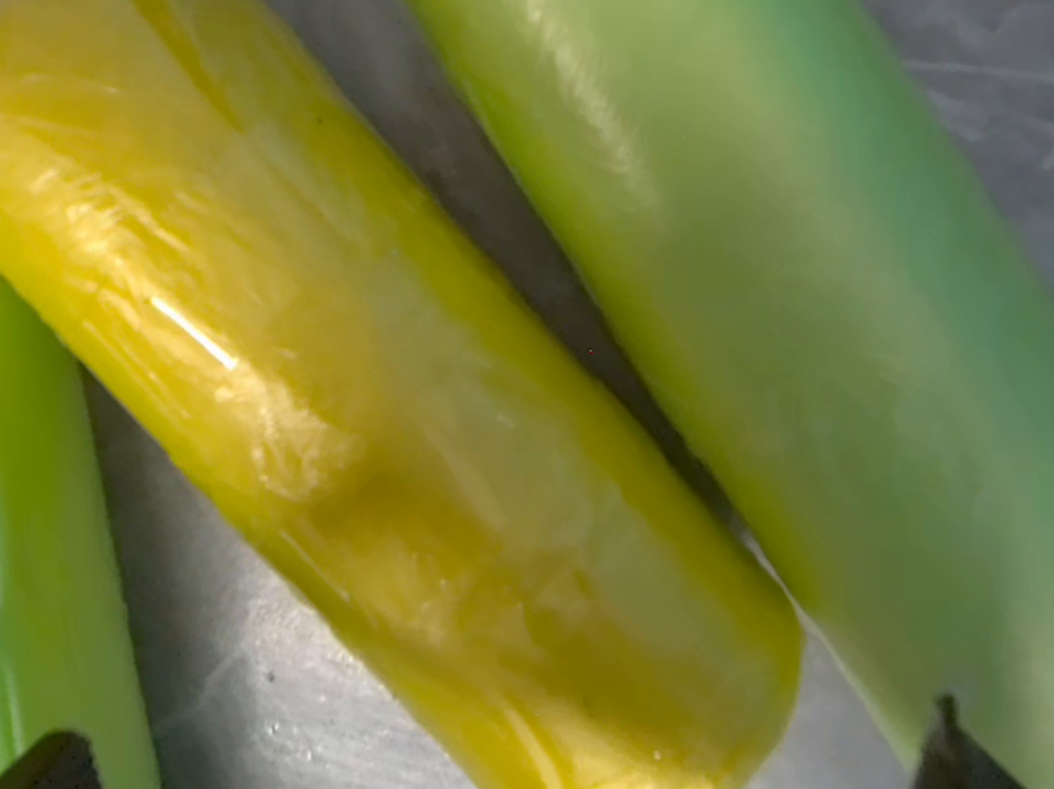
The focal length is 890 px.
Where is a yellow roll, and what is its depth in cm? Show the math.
Position in the image: (132, 147)
Edge pixels: (226, 514), (493, 268)
Size in pixels = √((493 - 226)² + (514 - 268)²) = 363 px
True size ≈ 4.6 cm
Depth = focal length × true size / size in pixels = 890 × 4.6 / 363 = 11.3 cm
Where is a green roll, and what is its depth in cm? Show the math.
Position in the image: (741, 169)
Edge pixels: (660, 400), (983, 189)
Size in pixels = √((983 - 660)² + (400 - 189)²) = 386 px
True size ≈ 4.7 cm
Depth = focal length × true size / size in pixels = 890 × 4.7 / 386 = 10.8 cm
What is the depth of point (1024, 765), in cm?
10.8
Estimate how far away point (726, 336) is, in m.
0.11
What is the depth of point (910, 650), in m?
0.11
